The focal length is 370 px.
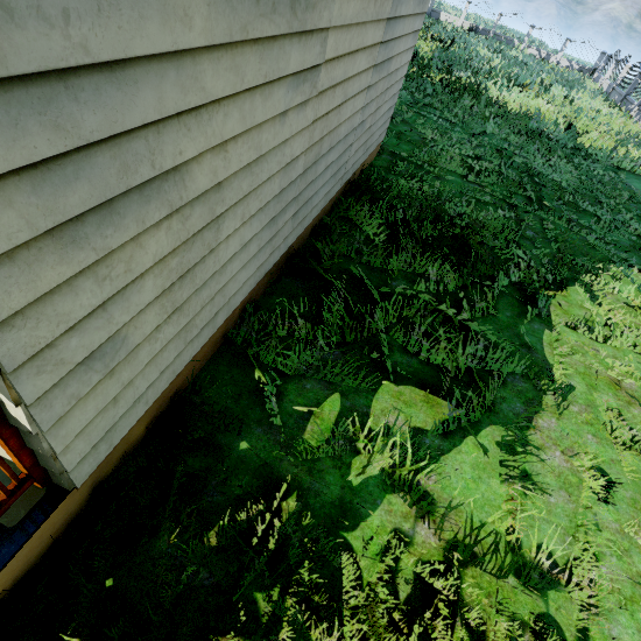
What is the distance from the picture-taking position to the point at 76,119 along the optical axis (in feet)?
4.28

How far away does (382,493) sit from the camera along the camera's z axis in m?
3.19

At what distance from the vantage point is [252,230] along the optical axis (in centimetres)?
322

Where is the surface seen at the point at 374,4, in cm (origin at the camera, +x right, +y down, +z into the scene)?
(55, -320, 361)

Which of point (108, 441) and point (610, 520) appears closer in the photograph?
point (108, 441)

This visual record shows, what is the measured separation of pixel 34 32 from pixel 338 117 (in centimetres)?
356

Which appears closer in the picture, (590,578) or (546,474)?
(590,578)

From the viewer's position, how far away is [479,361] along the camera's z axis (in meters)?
4.50

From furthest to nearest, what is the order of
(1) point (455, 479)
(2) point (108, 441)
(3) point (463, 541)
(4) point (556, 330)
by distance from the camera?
(4) point (556, 330) → (1) point (455, 479) → (3) point (463, 541) → (2) point (108, 441)

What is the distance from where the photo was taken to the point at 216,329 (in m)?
3.45

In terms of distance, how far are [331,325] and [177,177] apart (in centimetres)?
251

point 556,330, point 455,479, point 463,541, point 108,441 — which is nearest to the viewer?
point 108,441

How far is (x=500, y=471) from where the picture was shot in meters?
3.56

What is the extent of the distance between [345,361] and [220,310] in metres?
1.44

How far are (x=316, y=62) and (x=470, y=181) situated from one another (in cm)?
667

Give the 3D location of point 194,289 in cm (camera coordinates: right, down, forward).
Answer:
(-89, -22, 269)

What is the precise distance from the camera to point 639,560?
3.27 metres

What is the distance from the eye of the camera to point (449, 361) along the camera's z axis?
4.13m

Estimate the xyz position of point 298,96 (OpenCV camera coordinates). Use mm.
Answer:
(-166, -1778, 2893)

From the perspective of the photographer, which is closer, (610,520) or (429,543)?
(429,543)

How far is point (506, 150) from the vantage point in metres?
10.8

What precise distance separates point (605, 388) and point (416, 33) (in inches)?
256

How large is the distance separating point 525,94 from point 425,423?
17945mm
